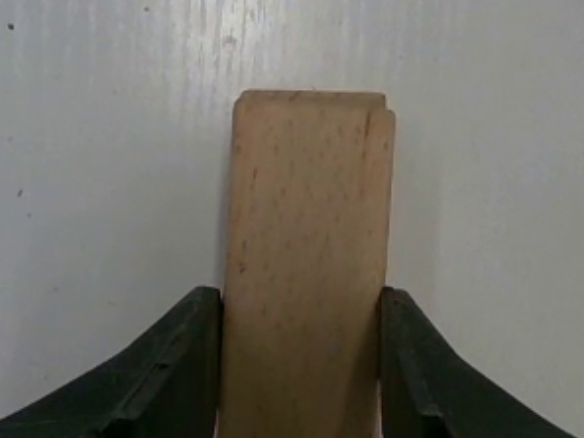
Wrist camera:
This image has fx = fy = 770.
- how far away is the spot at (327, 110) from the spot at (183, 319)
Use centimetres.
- Roughly 4.6 cm in a straight line.
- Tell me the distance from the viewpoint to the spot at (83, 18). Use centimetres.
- Close to 17.7 cm.
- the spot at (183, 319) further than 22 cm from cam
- no
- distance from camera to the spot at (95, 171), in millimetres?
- Close to 181 mm.
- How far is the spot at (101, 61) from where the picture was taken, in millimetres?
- I'd say 178 mm.
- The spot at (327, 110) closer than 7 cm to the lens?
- no
